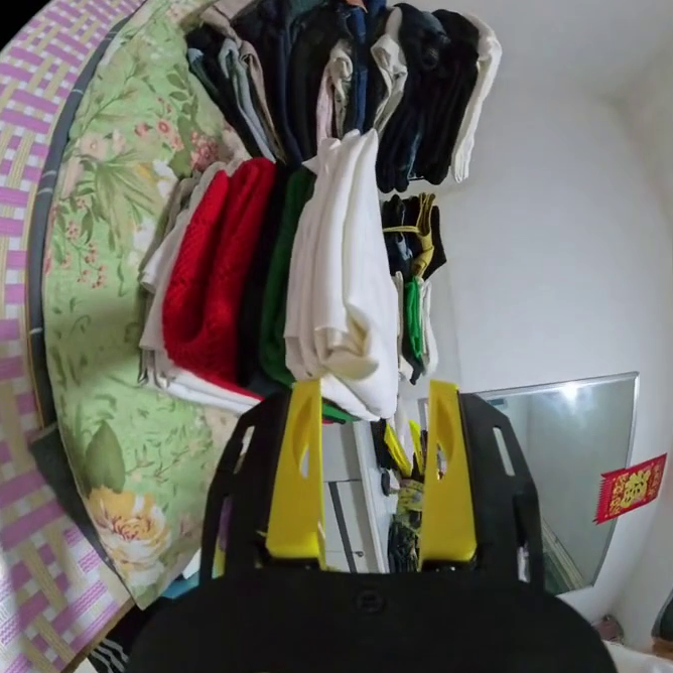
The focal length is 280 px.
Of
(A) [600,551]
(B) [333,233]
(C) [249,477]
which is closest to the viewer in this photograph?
(C) [249,477]

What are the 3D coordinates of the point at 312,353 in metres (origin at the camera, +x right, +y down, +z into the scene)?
(-0.015, 0.010, 0.181)

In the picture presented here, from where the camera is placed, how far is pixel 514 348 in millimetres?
1403

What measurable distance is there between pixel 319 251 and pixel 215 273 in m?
0.089

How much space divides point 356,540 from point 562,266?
1892 millimetres

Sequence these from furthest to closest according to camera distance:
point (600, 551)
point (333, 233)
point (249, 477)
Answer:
point (600, 551), point (333, 233), point (249, 477)

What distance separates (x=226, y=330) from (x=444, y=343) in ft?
4.956

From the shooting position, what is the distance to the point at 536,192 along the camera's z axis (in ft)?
4.443

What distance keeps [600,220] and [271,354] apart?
6.888 feet

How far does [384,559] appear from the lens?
1081 millimetres

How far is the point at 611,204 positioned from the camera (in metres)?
1.170

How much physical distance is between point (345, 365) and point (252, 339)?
0.083 metres

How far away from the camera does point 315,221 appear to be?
0.202m

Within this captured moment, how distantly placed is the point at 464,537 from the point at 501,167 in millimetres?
2025

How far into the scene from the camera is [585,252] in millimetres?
1251

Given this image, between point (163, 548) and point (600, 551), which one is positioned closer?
point (163, 548)

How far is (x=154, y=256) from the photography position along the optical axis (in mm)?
228

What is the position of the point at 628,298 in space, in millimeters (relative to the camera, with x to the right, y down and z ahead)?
(1762, -326, 1140)

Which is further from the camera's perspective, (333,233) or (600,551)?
(600,551)

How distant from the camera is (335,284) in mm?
177

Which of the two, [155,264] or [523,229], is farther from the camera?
[523,229]

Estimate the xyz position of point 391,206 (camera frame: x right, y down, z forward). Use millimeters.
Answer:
(163, -424, 860)

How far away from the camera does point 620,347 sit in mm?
1157
